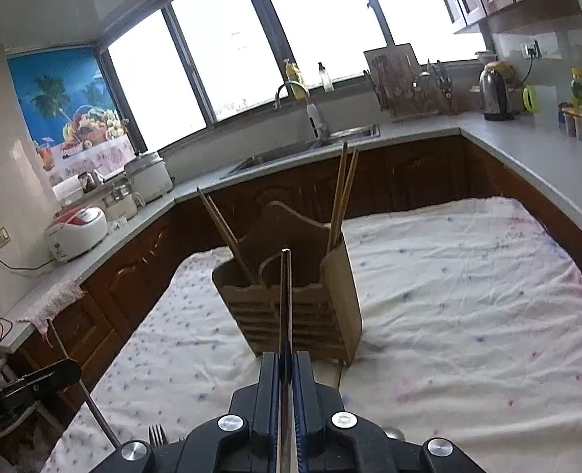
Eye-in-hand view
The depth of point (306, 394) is 0.09 meters.
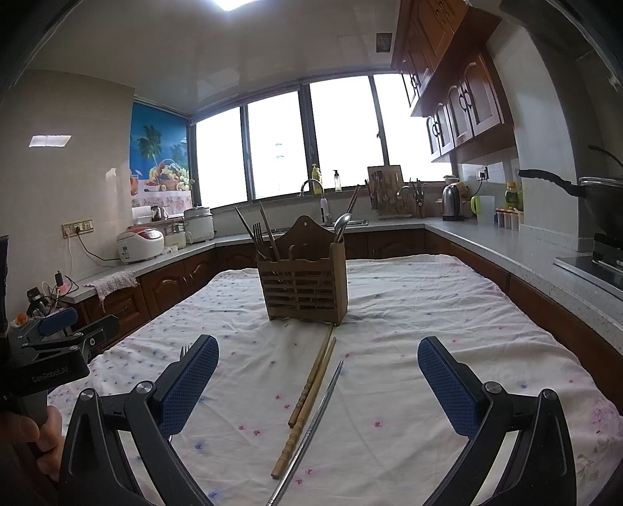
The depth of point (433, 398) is 0.20 meters.
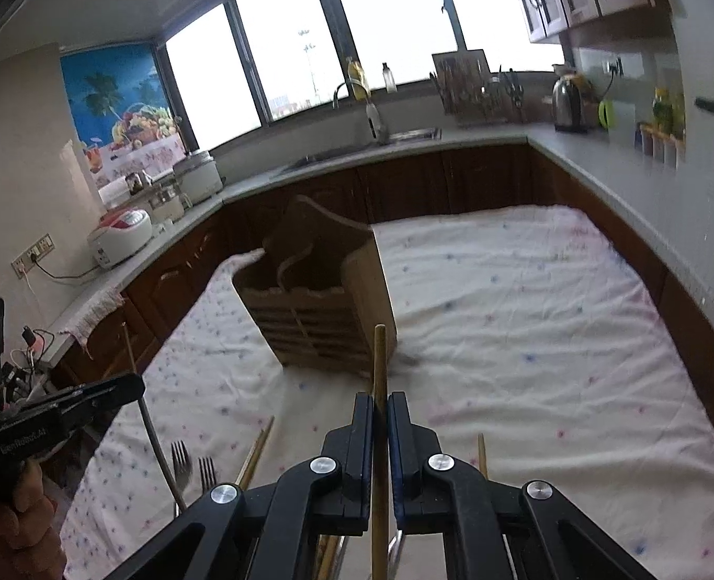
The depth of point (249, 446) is 0.30 meters.
